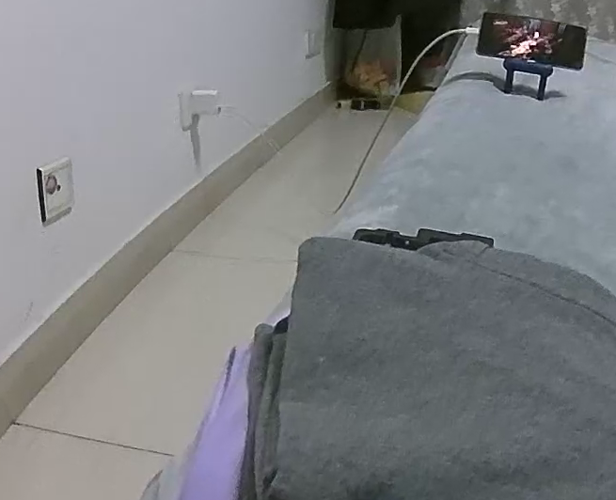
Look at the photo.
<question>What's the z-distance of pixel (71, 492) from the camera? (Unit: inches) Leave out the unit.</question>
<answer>34.2</answer>
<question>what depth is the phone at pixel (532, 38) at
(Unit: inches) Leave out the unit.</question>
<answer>39.1</answer>
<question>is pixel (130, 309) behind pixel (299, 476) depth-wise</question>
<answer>Yes.</answer>
